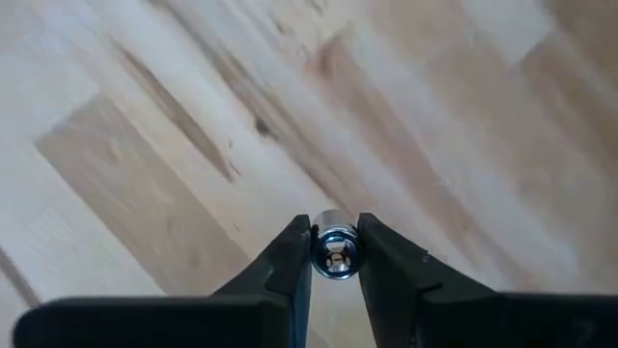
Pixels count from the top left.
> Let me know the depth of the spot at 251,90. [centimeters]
16.7
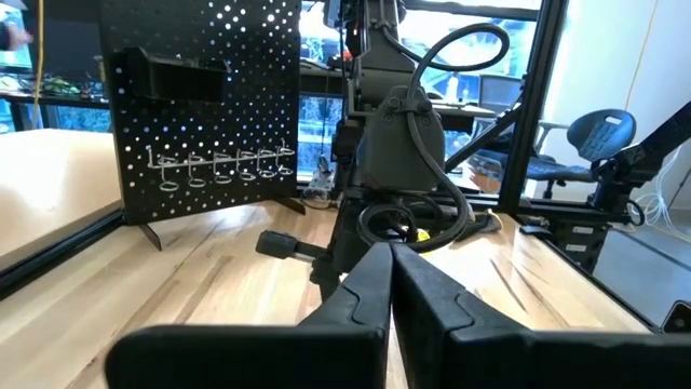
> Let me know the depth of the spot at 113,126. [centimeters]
46.1
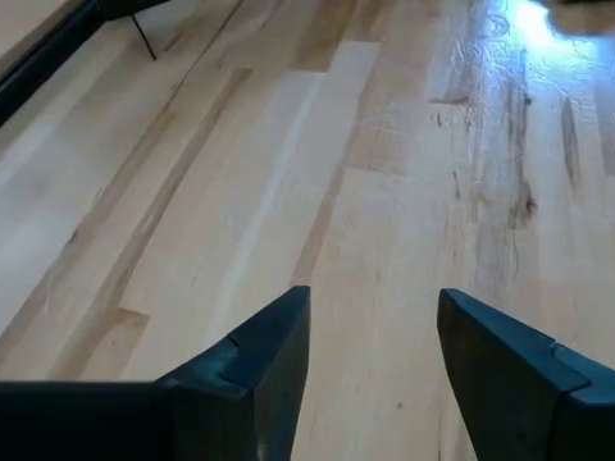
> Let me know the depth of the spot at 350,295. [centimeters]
24.5
